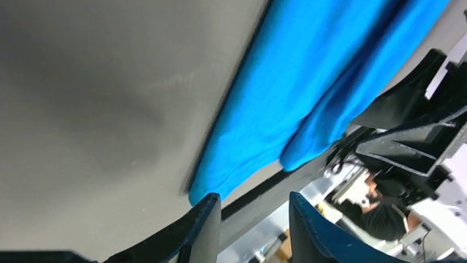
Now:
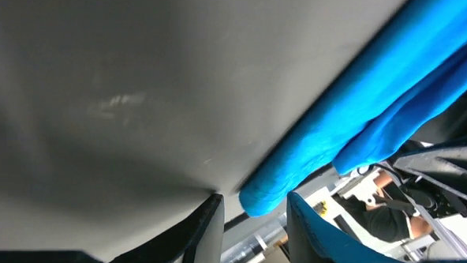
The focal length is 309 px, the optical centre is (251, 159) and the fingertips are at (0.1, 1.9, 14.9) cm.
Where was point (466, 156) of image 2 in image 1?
[415, 137]
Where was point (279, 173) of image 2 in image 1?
[211, 170]
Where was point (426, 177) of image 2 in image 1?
[385, 159]
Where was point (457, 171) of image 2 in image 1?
[411, 152]
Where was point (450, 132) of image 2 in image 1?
[402, 118]
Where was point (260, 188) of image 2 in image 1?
[199, 185]
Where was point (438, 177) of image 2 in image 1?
[395, 158]
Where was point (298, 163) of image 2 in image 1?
[230, 161]
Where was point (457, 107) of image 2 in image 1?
[403, 95]
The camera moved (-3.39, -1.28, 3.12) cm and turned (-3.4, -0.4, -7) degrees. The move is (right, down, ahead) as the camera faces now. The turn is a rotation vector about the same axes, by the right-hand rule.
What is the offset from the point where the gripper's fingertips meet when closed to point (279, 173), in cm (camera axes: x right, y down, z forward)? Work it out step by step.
Same point in image 1: (211, 170)
Lens distortion: small
Without the rotation = (211, 170) rotated by (3.4, 0.4, 7) degrees = (213, 147)
Disparity in x = 213 - 279 = -66 px
Pixels from centre = 213 - 251 = -38 px
Depth = (focal length · move right - pixels from centre · move ahead) / disparity = (309 · (-3.39) - (-38) · 3.12) / (-66) = (-1047.51 - (-118.56)) / (-66) = -928.95 / (-66) = 14.1 cm
Right of the camera = (x - centre x) · depth / focal length = (279 - 251) · 14.1 / 309 = 1.3 cm
Down from the camera = (y - centre y) · depth / focal length = (173 - 159) · 14.1 / 309 = 0.6 cm
Offset = (right, down, depth) - fingertips = (1.3, 0.6, 14.1) - (0.1, 1.9, 14.9) = (1.2, -1.3, -0.8) cm
If I closed now, would that point be between the fingertips? maybe
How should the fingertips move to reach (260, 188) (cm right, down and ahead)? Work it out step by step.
Same point in image 1: (199, 185)
Lens distortion: small
Without the rotation = (199, 185) rotated by (3.4, 0.4, 7) degrees = (200, 160)
Disparity in x = 200 - 260 = -60 px
Pixels from centre = 200 - 251 = -51 px
Depth = (focal length · move right - pixels from centre · move ahead) / disparity = (309 · (-3.39) - (-51) · 3.12) / (-60) = (-1047.51 - (-159.12)) / (-60) = -888.39 / (-60) = 14.8 cm
Right of the camera = (x - centre x) · depth / focal length = (260 - 251) · 14.8 / 309 = 0.4 cm
Down from the camera = (y - centre y) · depth / focal length = (188 - 159) · 14.8 / 309 = 1.4 cm
Offset = (right, down, depth) - fingertips = (0.4, 1.4, 14.8) - (0.1, 1.9, 14.9) = (0.3, -0.5, -0.1) cm
If I closed now, would that point be between the fingertips? yes
